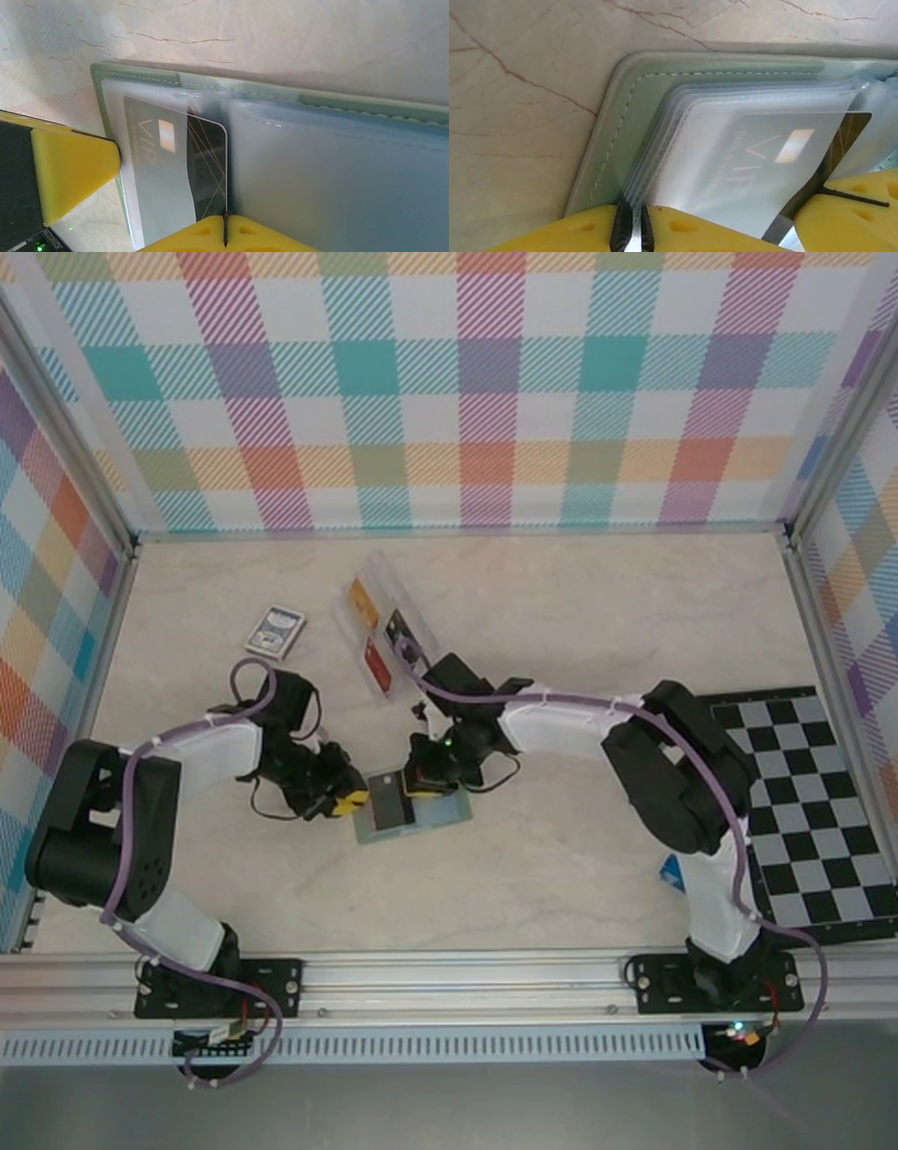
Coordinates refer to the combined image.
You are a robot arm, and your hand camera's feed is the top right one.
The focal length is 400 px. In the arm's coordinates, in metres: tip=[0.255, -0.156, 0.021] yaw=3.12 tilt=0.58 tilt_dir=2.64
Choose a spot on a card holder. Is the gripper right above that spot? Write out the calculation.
Card holder: at (613, 115)
Spot straight below the gripper: (632, 225)
Offset right in the image ~ -0.002 m
Offset up in the image ~ 0.034 m
Image right, in the arm's axes = (cos(yaw), sin(yaw)) = (cos(3.12), sin(3.12)) = (-1.000, 0.022)
Image up, in the arm's axes = (-sin(yaw), cos(yaw)) = (-0.022, -1.000)
Move = offset right * image right + offset up * image up = -0.002 * (-1.000, 0.022) + 0.034 * (-0.022, -1.000) = (0.001, -0.034) m
Goal = tip + move = (0.255, -0.156) + (0.001, -0.034) = (0.256, -0.190) m
Length of the move = sqrt(0.001**2 + (-0.034)**2) = 0.034 m
Lined up (within 0.02 m)? 0.034 >= 0.02, so no
